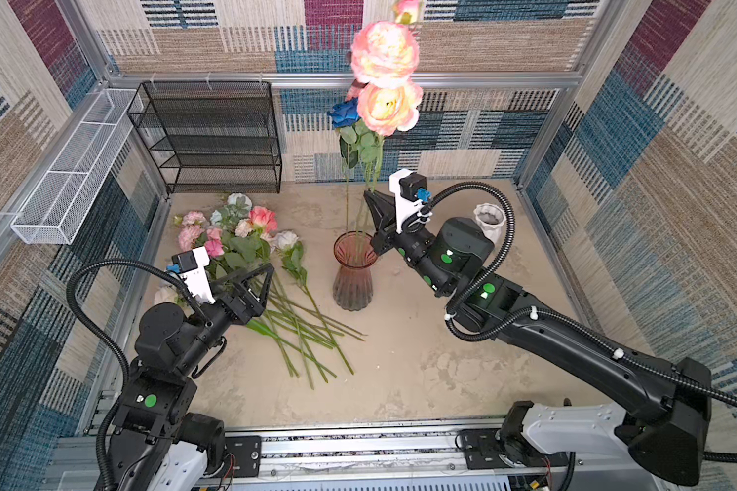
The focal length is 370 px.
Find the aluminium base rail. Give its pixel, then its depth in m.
(413, 459), 0.741 m
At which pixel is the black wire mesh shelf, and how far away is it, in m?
(204, 137), 1.127 m
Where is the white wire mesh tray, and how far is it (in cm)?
(89, 150), 83.4 cm
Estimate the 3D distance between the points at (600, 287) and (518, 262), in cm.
19.1
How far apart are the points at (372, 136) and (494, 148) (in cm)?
62.6
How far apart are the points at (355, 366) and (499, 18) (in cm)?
87.9
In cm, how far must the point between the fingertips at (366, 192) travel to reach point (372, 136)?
16.2
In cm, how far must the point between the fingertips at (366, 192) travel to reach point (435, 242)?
17.7
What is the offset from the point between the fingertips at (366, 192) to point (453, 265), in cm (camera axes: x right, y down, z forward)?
10.1, 10.9, -14.9
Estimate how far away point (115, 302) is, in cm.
97.1
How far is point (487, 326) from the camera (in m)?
0.515
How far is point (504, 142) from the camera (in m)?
1.182
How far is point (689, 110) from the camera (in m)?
0.691
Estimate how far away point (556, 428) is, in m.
0.578
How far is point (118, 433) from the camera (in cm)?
47.0
